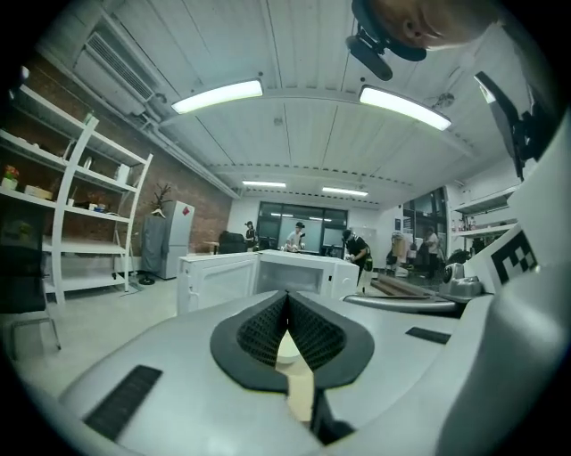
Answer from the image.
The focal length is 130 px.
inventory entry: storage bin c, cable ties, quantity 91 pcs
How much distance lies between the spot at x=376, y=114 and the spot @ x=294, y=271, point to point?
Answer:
~7.4 feet
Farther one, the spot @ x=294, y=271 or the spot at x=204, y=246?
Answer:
the spot at x=204, y=246
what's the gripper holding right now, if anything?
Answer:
it doesn't look like it's clearly holding anything.
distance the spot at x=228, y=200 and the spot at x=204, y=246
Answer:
~6.6 feet
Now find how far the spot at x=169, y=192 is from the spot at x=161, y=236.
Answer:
~3.8 feet
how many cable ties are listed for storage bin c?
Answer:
the entry lists 91 pcs of cable ties.
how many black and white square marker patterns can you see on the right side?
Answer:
just one
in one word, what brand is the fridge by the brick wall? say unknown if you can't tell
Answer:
unknown
